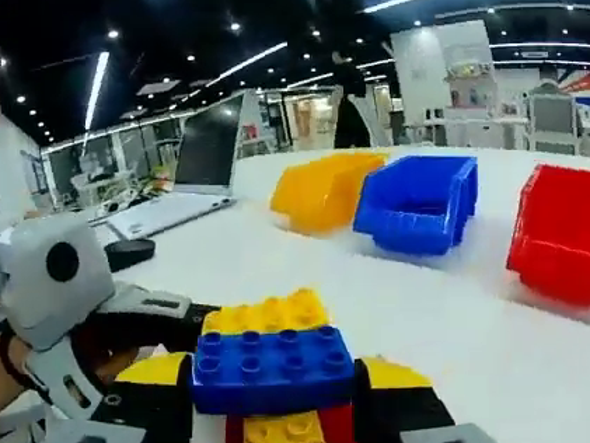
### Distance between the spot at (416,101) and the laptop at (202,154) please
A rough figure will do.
around 177 inches

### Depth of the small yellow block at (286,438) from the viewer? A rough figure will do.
around 3 inches

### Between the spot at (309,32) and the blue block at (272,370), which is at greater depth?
the spot at (309,32)

